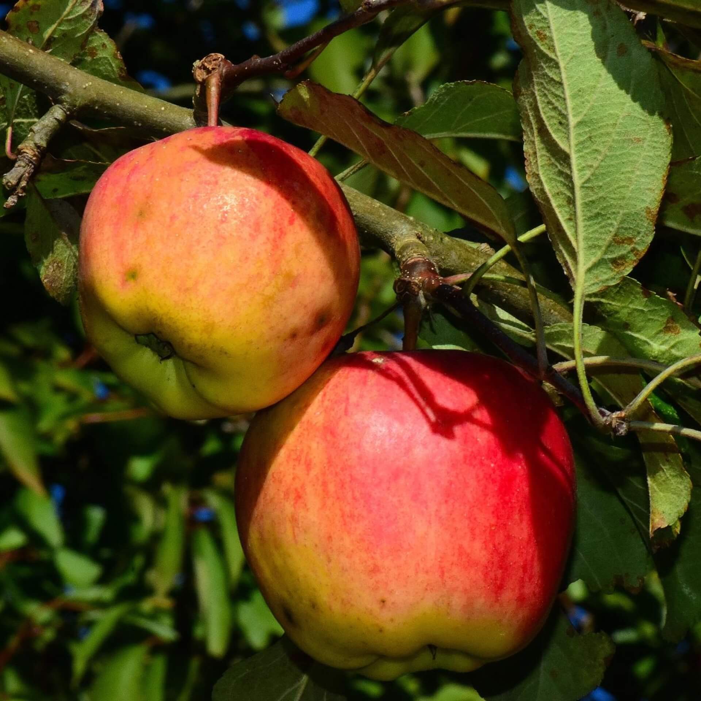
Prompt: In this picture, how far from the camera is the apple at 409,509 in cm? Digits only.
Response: 30.5

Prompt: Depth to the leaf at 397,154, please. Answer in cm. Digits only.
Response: 30.4

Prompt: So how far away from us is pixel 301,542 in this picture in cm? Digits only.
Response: 31.1

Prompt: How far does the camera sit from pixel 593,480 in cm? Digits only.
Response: 36.6

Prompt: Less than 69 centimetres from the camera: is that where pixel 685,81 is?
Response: Yes

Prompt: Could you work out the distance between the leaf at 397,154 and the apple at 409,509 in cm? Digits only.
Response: 7.5

